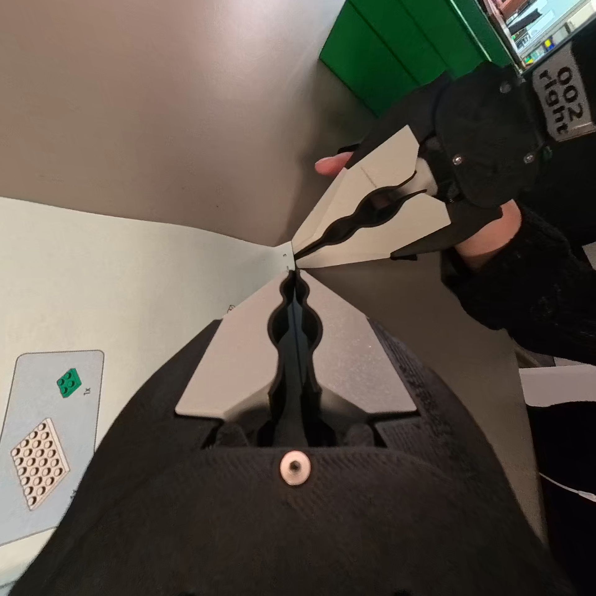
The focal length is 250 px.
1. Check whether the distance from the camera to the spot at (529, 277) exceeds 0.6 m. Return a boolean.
False
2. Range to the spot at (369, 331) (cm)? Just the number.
9.1
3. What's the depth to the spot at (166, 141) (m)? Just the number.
0.145
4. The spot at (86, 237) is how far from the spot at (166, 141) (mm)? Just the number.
75
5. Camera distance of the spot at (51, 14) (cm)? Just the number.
13.1
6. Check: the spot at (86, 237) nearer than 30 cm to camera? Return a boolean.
True
